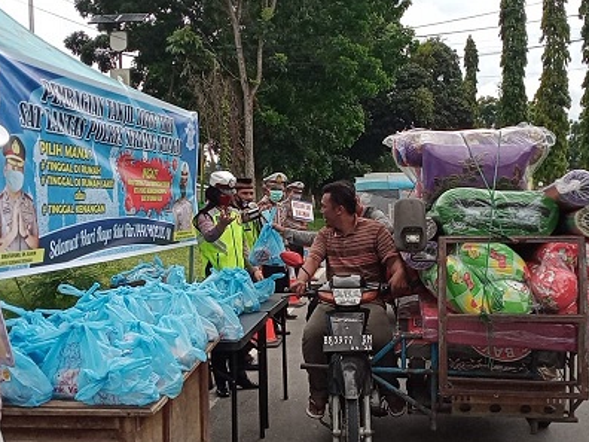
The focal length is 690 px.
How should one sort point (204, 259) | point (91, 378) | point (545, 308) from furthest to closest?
point (204, 259), point (545, 308), point (91, 378)

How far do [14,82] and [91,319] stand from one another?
5.90 feet

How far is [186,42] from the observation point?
18.8 metres

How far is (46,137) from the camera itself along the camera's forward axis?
4.55 meters

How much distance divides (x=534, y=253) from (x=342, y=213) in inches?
53.6

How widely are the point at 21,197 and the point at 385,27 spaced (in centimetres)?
2220

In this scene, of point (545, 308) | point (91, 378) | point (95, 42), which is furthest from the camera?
point (95, 42)

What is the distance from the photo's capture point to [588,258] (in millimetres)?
4631

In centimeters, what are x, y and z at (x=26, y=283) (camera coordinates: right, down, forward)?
(-308, 72, 806)

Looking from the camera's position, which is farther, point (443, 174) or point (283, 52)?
point (283, 52)

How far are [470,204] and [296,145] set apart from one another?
65.2 ft

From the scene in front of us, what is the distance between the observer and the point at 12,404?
9.42 feet

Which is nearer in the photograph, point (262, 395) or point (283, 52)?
point (262, 395)

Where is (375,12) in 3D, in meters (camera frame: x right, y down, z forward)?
(2.68, -6.88, 22.97)

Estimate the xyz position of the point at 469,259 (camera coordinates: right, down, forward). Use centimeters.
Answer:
(114, 25, 448)

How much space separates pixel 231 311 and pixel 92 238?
1504mm

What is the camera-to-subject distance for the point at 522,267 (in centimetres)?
449

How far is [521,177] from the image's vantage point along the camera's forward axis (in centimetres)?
506

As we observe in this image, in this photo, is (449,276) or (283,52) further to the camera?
(283,52)

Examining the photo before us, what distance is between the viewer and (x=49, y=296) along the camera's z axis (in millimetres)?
7527

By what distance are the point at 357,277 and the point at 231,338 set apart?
3.27 ft

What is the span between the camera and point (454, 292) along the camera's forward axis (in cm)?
439

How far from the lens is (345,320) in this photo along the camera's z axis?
4559 millimetres
